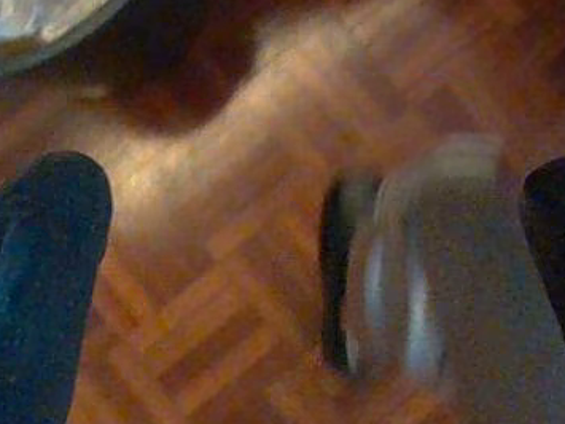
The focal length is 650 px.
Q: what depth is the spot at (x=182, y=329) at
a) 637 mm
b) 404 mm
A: a) 637 mm
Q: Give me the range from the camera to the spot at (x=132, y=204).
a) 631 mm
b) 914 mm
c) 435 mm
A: a) 631 mm
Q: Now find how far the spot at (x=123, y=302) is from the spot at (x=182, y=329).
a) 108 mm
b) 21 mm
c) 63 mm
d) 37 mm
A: c) 63 mm
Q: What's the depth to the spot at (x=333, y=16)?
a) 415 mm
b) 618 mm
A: b) 618 mm
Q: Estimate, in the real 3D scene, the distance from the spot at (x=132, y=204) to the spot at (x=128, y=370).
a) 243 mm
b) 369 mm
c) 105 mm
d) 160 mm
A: d) 160 mm
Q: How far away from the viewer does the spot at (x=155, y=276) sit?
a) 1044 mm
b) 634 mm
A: b) 634 mm
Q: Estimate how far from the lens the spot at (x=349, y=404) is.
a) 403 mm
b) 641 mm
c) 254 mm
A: b) 641 mm
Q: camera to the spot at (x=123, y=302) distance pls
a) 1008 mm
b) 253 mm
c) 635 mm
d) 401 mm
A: c) 635 mm
